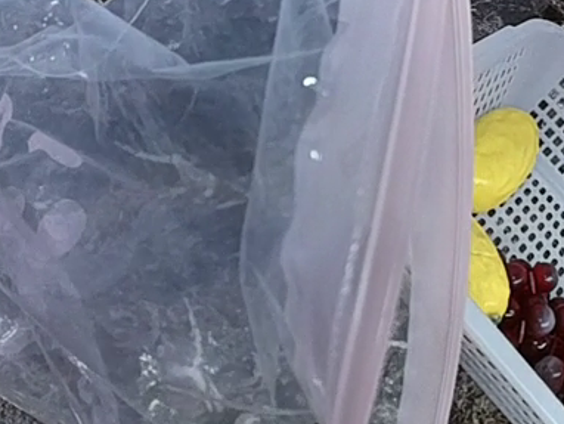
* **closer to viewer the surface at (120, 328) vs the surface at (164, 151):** the surface at (120, 328)
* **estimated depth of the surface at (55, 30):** 14.0 inches
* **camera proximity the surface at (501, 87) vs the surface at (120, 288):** the surface at (120, 288)
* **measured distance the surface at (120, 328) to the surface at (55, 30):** 9.3 inches
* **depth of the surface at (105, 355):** 10.9 inches
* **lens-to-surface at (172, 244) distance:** 12.2 inches
